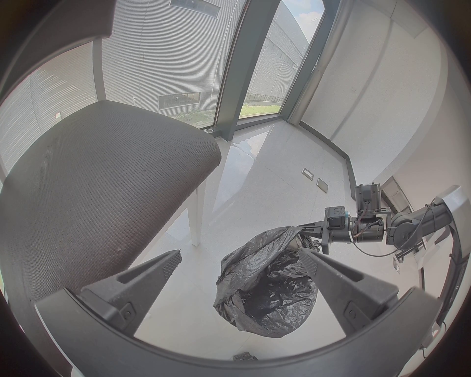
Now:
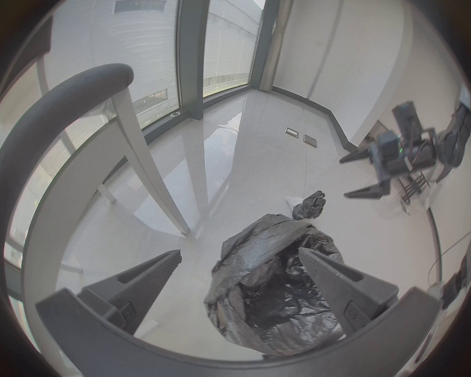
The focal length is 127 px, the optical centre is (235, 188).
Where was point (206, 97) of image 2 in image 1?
[240, 119]
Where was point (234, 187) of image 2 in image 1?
[245, 215]
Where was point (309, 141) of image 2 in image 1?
[321, 186]
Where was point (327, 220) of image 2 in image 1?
hidden
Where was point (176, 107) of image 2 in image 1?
[211, 122]
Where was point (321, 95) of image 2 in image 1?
[343, 140]
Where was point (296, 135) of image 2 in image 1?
[311, 178]
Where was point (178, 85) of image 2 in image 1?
[218, 103]
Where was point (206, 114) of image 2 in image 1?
[235, 136]
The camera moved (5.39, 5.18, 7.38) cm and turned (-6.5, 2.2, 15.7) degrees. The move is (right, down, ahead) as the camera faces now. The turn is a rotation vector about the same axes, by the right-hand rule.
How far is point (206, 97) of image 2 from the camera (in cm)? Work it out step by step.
In image 1: (240, 119)
Lens distortion: too large to triangulate
Depth ≈ 99.5 cm
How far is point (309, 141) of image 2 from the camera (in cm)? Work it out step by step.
In image 1: (321, 186)
Lens distortion: too large to triangulate
Depth ≈ 89.2 cm
